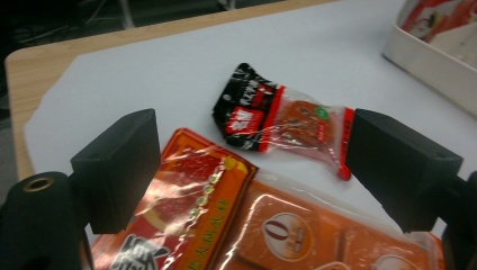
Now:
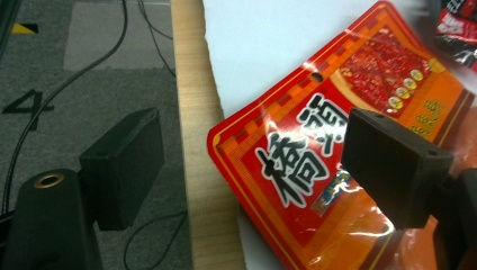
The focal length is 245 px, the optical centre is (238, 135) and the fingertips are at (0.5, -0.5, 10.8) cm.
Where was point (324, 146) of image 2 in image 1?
out of view
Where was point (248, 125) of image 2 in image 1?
out of view
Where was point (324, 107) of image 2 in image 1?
[135, 245]
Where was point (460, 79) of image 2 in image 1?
[253, 160]
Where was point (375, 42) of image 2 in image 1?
[181, 162]
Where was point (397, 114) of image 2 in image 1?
[196, 223]
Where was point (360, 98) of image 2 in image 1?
[166, 222]
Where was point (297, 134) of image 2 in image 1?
out of view
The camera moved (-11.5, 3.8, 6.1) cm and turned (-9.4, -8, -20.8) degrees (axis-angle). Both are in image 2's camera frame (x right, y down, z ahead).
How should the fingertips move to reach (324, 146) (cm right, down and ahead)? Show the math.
In image 1: out of view, so can't triangulate
Depth by eye ≈ 12.3 cm
Right of the camera = (x - centre x) * depth / focal length = (324 - 238) * 12.3 / 245 = 4.3 cm
Down from the camera = (y - centre y) * depth / focal length = (146 - 135) * 12.3 / 245 = 0.6 cm
Offset = (right, down, depth) - fingertips = (4.3, 0.6, 12.3) - (0.5, -0.5, 10.8) = (3.8, 1.1, 1.5) cm
Between the fingers? maybe
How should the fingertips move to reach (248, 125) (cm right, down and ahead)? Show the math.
In image 1: out of view, so can't triangulate
Depth by eye ≈ 11.5 cm
Right of the camera = (x - centre x) * depth / focal length = (248 - 238) * 11.5 / 245 = 0.5 cm
Down from the camera = (y - centre y) * depth / focal length = (125 - 135) * 11.5 / 245 = -0.5 cm
Offset = (right, down, depth) - fingertips = (0.5, -0.5, 11.5) - (0.5, -0.5, 10.8) = (0.0, 0.0, 0.7) cm
Between the fingers? maybe
